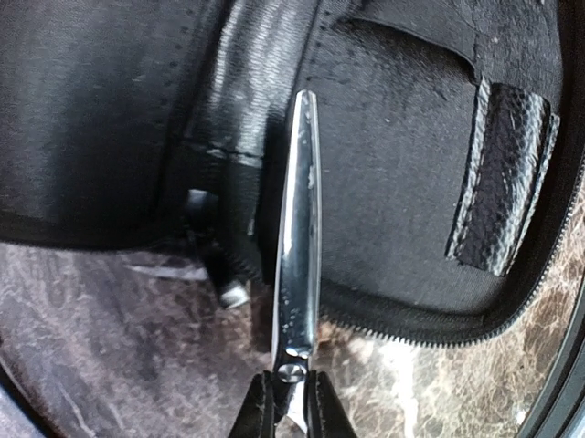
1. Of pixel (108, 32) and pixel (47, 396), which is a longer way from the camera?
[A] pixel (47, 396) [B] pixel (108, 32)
[A]
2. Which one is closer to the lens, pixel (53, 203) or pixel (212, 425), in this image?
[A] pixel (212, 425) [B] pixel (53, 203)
[B]
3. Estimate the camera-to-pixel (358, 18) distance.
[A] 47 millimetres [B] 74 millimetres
[B]
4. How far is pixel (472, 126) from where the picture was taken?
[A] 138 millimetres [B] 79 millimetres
[B]
